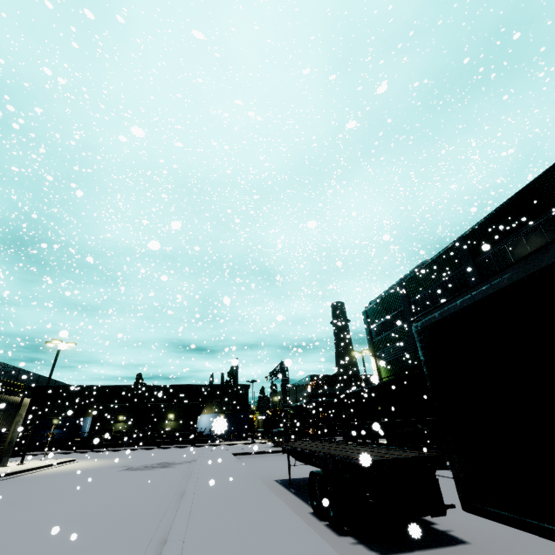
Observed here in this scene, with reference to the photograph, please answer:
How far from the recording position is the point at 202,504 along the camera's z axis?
792cm

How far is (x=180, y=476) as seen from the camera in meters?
15.0

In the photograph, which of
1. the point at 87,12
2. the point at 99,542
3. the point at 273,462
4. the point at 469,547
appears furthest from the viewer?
the point at 273,462

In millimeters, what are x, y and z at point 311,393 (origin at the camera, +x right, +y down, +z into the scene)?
(6464, 21550, 51492)

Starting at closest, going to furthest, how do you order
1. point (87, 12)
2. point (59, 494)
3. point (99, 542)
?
point (87, 12)
point (99, 542)
point (59, 494)

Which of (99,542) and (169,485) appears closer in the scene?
(99,542)

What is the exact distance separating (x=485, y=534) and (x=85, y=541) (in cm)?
913

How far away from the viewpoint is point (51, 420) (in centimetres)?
5182

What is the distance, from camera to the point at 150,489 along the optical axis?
11.8m

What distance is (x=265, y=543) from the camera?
506cm

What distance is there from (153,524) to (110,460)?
83.9ft

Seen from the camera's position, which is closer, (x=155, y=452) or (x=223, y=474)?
(x=223, y=474)

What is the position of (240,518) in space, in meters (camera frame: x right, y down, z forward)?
(-0.86, 5.68, 6.52)

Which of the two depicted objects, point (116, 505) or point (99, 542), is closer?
point (99, 542)

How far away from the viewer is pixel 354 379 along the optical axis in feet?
185

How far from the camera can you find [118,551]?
568 cm

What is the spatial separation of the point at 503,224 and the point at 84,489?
28.6 m

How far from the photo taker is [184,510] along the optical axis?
7232mm

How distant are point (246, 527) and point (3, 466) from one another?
2743cm

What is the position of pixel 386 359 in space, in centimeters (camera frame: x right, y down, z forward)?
(1225, 935, 3123)

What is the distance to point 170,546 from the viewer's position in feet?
16.5

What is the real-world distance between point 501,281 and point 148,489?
1502 centimetres

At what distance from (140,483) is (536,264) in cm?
1754
